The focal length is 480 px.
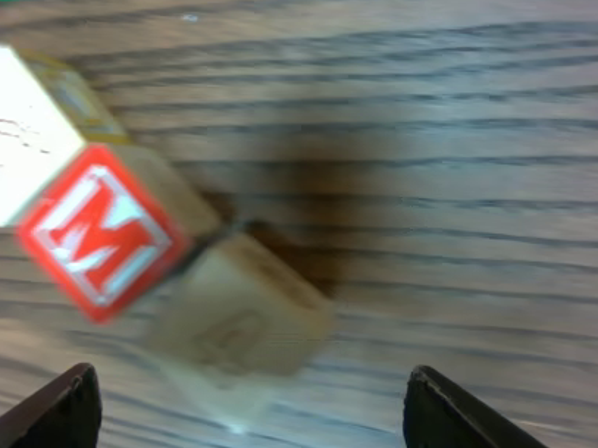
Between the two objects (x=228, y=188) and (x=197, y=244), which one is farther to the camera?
(x=228, y=188)

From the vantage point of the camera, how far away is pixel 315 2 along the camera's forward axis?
4.65 inches

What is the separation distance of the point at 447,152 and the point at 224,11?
6.6 centimetres

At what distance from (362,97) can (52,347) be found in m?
0.113

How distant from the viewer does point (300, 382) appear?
0.129m

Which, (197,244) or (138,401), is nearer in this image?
(197,244)

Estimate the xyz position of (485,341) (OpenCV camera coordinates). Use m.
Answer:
(0.046, 0.029, 0.123)

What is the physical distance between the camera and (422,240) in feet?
0.400

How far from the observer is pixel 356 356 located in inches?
4.98

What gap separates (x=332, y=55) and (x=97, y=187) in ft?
0.213

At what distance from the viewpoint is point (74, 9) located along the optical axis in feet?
0.405

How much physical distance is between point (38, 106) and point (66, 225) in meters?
0.026

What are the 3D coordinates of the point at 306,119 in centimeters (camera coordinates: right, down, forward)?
(0.2, -2.6, 12.1)

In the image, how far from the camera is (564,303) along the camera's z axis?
0.121 metres

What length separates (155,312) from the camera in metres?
0.131

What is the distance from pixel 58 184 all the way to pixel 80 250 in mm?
15

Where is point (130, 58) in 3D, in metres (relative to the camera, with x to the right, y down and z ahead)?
(-0.046, -0.045, 0.123)

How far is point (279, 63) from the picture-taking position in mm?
120

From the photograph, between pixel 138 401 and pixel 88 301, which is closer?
pixel 88 301

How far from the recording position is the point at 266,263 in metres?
0.115

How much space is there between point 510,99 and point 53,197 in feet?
0.350
